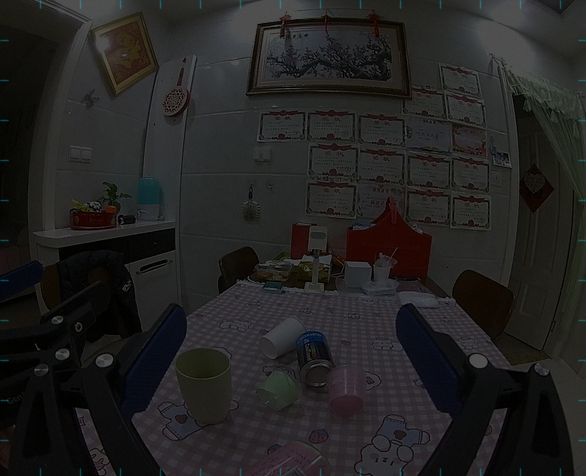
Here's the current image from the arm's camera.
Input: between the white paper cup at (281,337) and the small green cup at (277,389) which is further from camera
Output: white paper cup
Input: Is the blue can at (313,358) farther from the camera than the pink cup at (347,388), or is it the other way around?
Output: blue can
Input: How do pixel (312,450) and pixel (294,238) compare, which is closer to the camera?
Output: pixel (312,450)
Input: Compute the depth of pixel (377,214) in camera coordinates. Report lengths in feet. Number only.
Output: 4.5
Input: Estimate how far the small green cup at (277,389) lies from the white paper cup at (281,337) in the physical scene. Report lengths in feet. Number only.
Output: 0.5
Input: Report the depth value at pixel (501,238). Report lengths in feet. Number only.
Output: 4.0
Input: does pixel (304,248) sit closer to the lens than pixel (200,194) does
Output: Yes
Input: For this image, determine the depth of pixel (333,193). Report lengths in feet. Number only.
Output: 4.6
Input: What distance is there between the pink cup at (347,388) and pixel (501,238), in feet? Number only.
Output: 4.8
